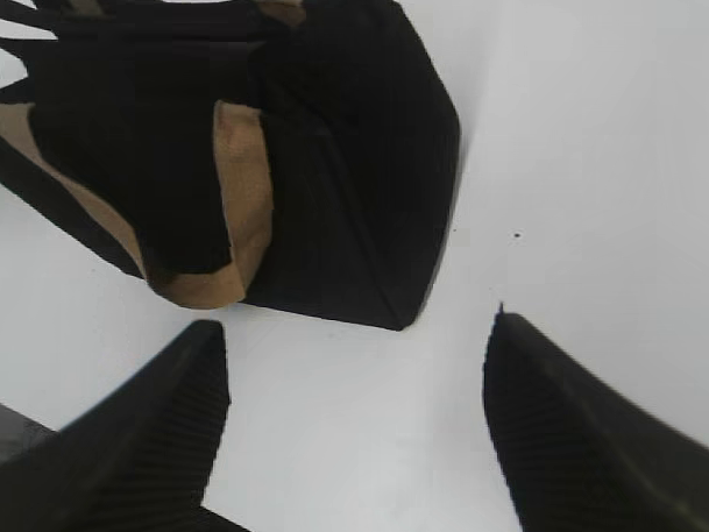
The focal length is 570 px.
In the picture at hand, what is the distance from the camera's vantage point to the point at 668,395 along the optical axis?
0.33m

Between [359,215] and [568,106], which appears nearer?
[359,215]

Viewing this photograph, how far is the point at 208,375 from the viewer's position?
10.8 centimetres

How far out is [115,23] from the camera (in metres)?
0.25

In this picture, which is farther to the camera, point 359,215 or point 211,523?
point 211,523

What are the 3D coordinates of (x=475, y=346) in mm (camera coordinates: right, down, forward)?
(77, 51, 366)

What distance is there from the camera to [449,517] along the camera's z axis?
34.6 centimetres

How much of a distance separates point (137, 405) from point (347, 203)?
186 millimetres

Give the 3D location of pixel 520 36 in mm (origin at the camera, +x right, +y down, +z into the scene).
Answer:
(122, -168, 412)

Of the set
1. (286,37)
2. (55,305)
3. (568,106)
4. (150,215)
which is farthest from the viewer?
(55,305)

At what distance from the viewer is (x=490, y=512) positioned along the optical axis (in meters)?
0.34

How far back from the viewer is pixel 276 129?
0.24 meters

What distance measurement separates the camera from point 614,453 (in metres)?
0.07

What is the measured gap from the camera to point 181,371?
9.5cm

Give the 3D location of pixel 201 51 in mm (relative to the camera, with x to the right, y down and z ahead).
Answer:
(-63, -89, 236)

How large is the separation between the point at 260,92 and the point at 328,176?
4.5cm

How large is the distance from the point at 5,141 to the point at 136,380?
25.6 cm

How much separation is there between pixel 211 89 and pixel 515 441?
0.647 ft

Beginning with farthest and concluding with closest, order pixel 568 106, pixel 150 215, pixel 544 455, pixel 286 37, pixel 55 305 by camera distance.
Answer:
pixel 55 305 > pixel 568 106 > pixel 150 215 > pixel 286 37 > pixel 544 455

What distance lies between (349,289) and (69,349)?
24.9 centimetres

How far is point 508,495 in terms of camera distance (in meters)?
0.34

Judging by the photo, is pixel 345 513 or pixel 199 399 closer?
pixel 199 399

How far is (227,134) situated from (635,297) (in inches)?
10.16
